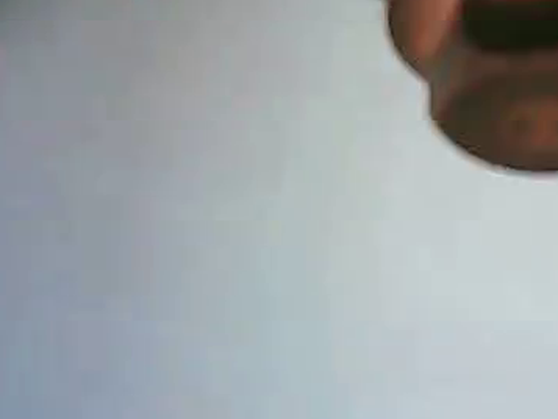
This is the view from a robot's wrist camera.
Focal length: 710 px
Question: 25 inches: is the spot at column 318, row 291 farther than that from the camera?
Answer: nope

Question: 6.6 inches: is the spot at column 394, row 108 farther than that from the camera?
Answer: yep

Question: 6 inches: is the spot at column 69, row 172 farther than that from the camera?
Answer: yep

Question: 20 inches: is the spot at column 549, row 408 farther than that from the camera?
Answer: nope

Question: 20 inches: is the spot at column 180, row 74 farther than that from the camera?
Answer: nope

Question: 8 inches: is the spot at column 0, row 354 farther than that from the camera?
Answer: yep

